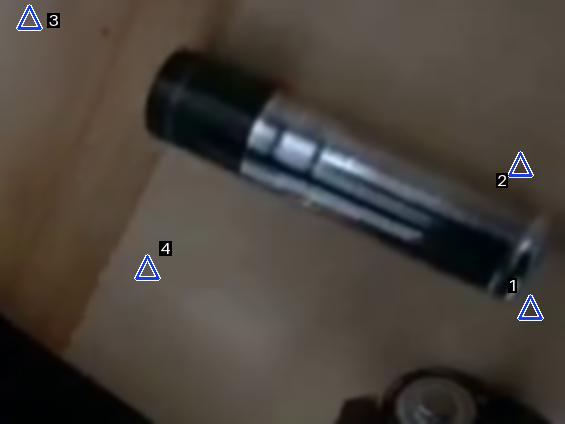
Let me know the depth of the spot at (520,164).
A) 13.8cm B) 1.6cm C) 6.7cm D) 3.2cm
C
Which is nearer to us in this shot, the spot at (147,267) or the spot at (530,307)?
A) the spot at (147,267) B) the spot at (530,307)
B
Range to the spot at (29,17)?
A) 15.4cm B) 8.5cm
B
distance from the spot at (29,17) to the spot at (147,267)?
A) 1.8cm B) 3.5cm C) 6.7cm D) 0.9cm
B
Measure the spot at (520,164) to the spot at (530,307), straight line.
1.8cm
